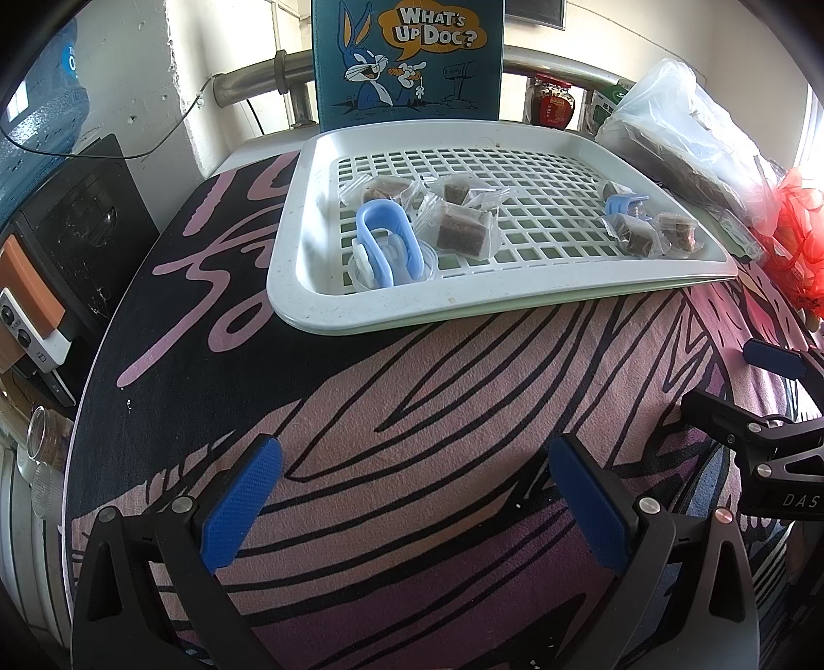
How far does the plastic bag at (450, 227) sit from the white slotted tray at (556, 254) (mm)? 68 mm.
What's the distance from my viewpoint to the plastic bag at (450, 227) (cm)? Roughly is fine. 14 cm.
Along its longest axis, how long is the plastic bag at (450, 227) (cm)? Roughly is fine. 4 cm.
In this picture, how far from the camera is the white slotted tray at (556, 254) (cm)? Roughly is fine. 16 cm.
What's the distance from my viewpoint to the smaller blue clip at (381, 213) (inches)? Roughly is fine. 5 in.
